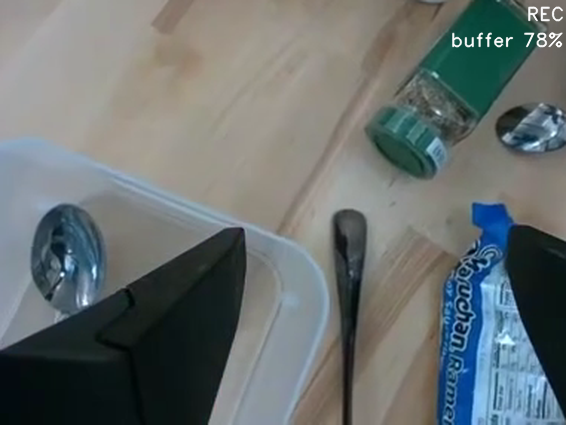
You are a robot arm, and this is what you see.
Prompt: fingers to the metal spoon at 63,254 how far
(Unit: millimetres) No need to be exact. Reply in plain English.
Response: My estimate: 165 millimeters.

